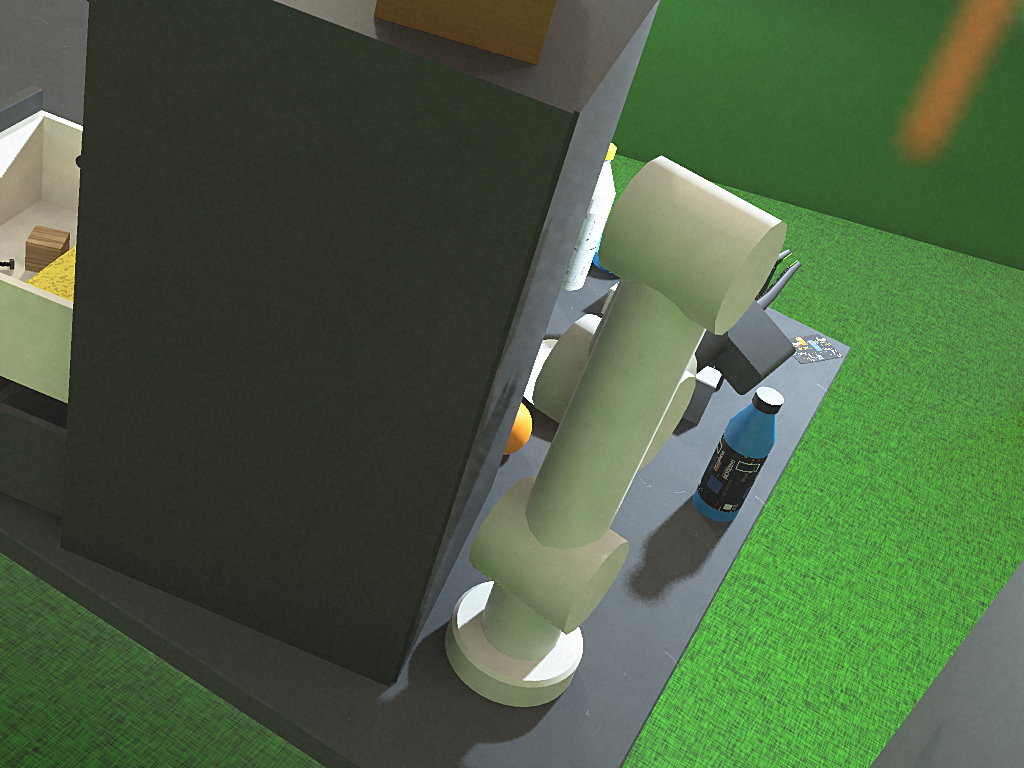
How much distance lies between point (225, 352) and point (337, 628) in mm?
267

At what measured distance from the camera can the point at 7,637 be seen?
202.2cm

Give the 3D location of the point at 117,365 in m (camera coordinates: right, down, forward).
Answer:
(-0.301, -0.014, 0.899)

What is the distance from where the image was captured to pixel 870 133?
163.49 inches

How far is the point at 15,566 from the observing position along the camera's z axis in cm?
214.3

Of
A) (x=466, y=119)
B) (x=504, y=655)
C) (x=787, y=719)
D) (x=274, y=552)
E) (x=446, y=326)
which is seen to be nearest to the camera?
(x=466, y=119)

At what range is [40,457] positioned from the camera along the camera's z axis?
1008 mm

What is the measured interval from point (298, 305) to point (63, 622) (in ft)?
4.879

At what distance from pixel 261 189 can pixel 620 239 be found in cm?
24.9

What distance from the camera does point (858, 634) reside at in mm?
2596

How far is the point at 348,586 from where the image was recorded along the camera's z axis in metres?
0.955

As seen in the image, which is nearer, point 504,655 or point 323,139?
point 323,139

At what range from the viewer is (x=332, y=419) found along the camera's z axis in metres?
0.867

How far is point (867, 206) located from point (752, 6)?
2.884ft

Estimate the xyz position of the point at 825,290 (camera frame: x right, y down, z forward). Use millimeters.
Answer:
(1029, -307, 3862)

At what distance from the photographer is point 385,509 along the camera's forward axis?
0.899m

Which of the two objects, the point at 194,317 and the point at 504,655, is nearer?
the point at 194,317
